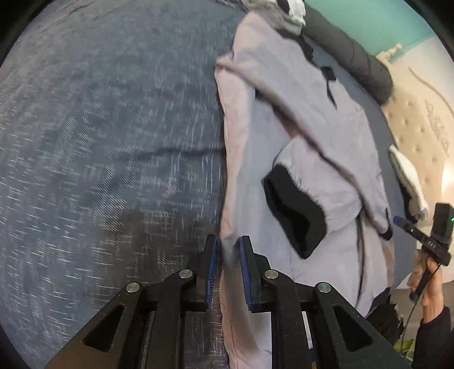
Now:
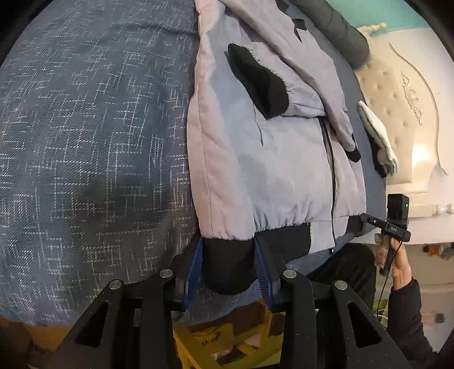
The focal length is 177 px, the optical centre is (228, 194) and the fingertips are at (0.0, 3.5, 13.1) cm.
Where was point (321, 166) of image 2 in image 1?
[350, 272]
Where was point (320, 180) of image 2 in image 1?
[348, 286]
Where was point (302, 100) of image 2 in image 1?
[341, 218]
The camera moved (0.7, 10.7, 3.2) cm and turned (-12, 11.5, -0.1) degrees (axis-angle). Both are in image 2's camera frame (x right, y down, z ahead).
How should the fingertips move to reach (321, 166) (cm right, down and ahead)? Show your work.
Match in image 1: (350, 272)
Lens distortion: too large to triangulate
Estimated depth ≈ 20.9 cm
Right of the camera ≈ 12.4 cm
Down from the camera ≈ -3.7 cm
From the fingertips = (right, down, depth) − fingertips = (12.4, -3.7, 20.9) − (0.0, 3.5, 13.1) = (12.4, -7.2, 7.8) cm
Would closing now pinch that exact spot? no
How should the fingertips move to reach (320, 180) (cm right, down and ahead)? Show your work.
Match in image 1: (348, 286)
Lens distortion: too large to triangulate
Estimated depth ≈ 19.9 cm
Right of the camera ≈ 11.6 cm
Down from the camera ≈ -1.7 cm
From the fingertips = (right, down, depth) − fingertips = (11.6, -1.7, 19.9) − (0.0, 3.5, 13.1) = (11.6, -5.2, 6.8) cm
Would closing now pinch that exact spot? no
